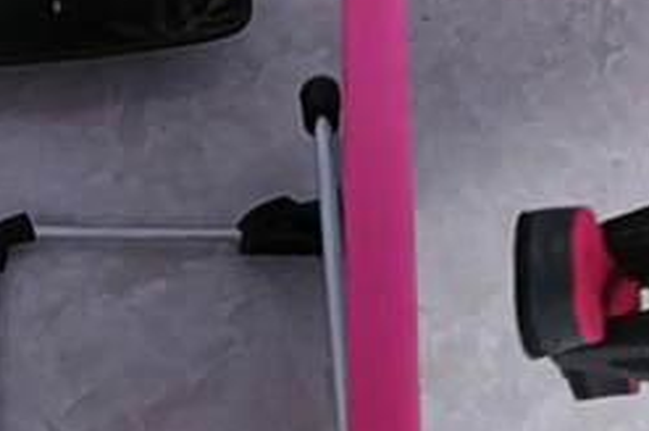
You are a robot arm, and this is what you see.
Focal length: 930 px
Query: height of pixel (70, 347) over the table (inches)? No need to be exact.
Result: roughly 0 inches
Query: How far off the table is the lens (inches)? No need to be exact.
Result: roughly 14 inches
